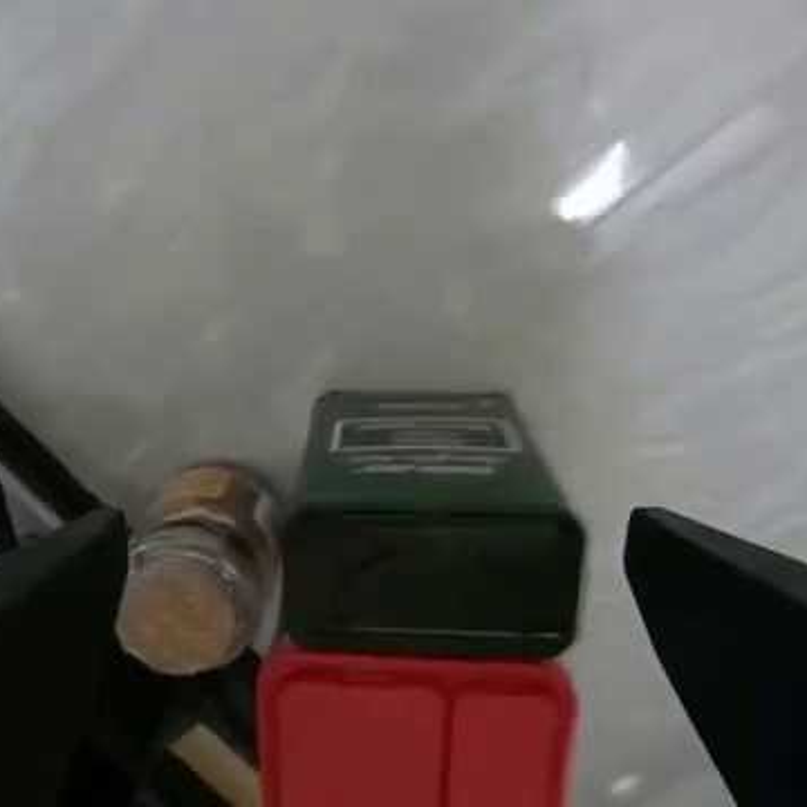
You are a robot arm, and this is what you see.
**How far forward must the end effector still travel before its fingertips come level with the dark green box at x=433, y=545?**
0.030 meters

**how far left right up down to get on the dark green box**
Right 0.014 meters, down 0.019 meters

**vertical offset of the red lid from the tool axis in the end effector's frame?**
Down 0.065 meters

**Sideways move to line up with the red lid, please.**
Right 0.010 meters

